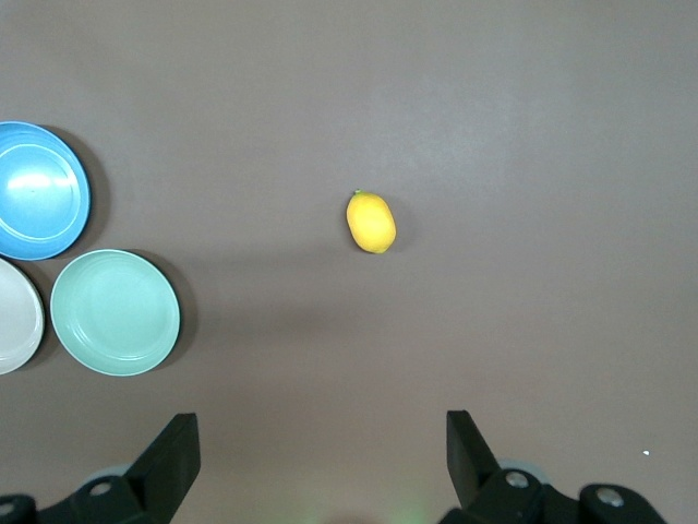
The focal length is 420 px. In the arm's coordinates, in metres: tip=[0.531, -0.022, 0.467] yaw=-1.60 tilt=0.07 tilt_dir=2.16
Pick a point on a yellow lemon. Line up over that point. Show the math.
Yellow lemon: pixel (369, 217)
Going straight down, the gripper lands at: (360, 253)
Gap right in the picture ~ 0.013 m
Gap up in the picture ~ 0.055 m
Picture right, in the arm's axes = (cos(yaw), sin(yaw)) = (cos(-1.60), sin(-1.60)) = (-0.029, -1.000)
Picture up, in the arm's axes = (-sin(yaw), cos(yaw)) = (1.000, -0.029)
Move = gap right * picture right + gap up * picture up = 0.013 * (-0.029, -1.000) + 0.055 * (1.000, -0.029) = (0.055, -0.015) m
New position = tip + move = (0.531, -0.022) + (0.055, -0.015) = (0.586, -0.037) m
Distance to move = sqrt(0.055**2 + (-0.015)**2) = 0.057 m
Lined up already (within 0.02 m)? 0.057 >= 0.02, so no
